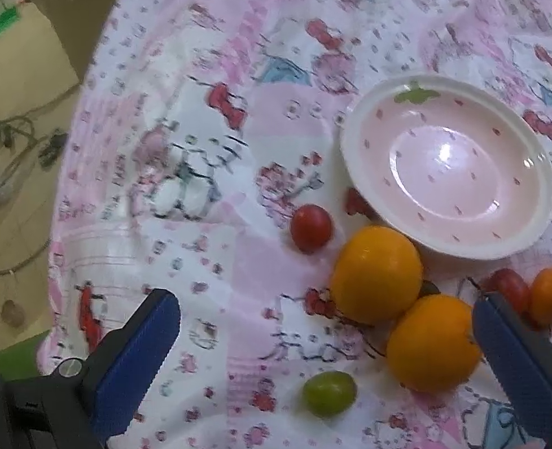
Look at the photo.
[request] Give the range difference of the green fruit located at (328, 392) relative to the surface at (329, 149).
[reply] That's about -9.8 cm.
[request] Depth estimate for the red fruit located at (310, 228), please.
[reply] That's 23.5 cm.
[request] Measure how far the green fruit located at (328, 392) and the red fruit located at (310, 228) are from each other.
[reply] About 10.8 cm apart.
